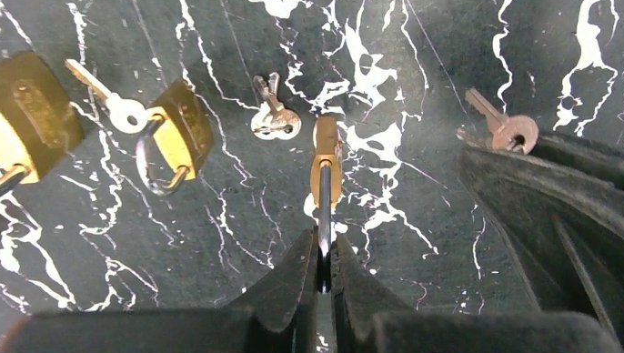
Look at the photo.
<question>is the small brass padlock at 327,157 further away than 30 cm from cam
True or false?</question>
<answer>false</answer>
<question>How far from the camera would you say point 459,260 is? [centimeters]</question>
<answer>24.6</answer>
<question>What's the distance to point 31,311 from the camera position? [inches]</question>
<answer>11.9</answer>
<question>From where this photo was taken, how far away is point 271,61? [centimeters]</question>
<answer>18.3</answer>
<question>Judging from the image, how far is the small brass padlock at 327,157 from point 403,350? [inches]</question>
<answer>4.7</answer>
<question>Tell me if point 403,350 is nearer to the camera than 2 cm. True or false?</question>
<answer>false</answer>
